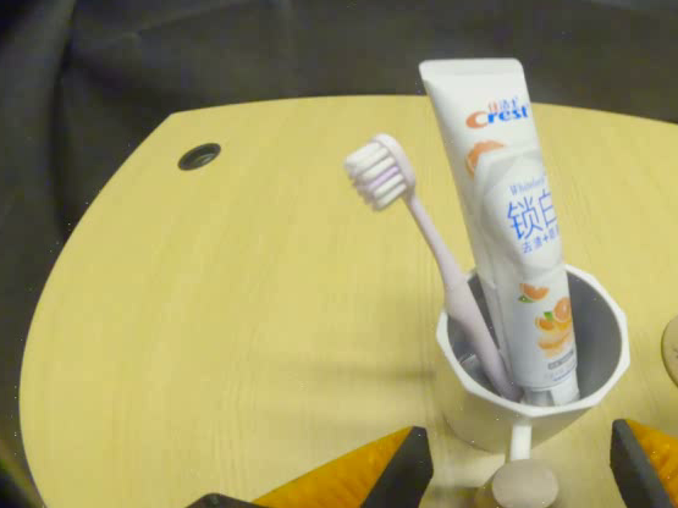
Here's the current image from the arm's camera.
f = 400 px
In camera coordinates, the white toothpaste tube at column 507, row 205 has a depth of 10.2 cm.
Comparing how far the white cup at column 477, row 407 and the wooden desktop at column 244, row 303 are from the camera, the nearer is the white cup.
From the lens, the point at column 488, row 407 is about 12.1 cm away.
